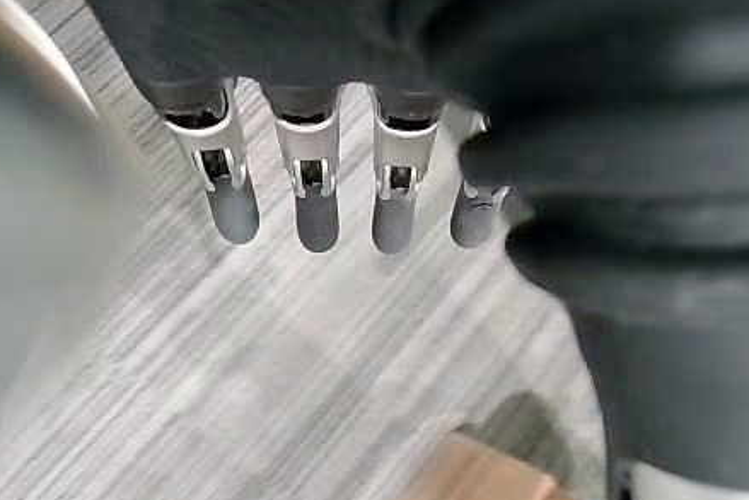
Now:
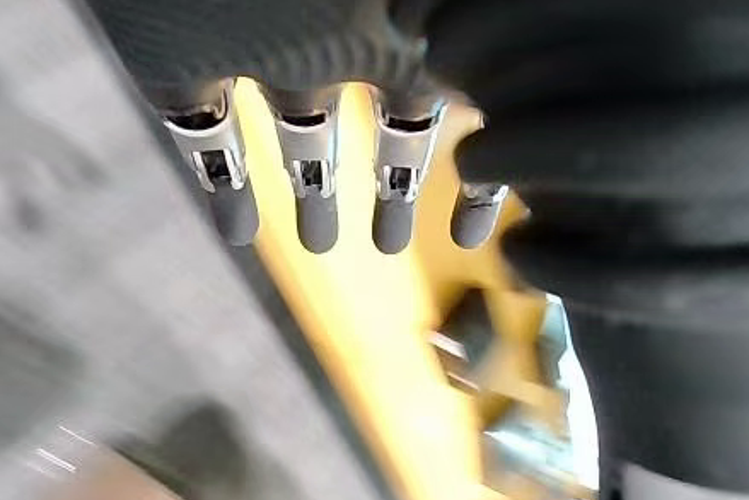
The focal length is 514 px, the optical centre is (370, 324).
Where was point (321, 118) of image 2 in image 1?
on the gripper
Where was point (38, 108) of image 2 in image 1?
hidden
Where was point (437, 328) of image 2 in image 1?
hidden
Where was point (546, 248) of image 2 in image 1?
on the gripper
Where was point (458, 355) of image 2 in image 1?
out of view
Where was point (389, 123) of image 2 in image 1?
on the gripper
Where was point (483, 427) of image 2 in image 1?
out of view
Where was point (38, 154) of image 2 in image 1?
hidden
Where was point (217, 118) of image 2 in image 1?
on the gripper
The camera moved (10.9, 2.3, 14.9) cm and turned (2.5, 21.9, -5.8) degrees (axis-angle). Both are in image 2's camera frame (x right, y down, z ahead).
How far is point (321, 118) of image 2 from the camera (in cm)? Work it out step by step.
In image 1: it moves with the camera, so can't triangulate
Depth by eye ~ 13.2 cm
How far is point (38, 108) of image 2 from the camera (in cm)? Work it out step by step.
In image 1: hidden, so can't triangulate
Depth by eye ~ 48.8 cm
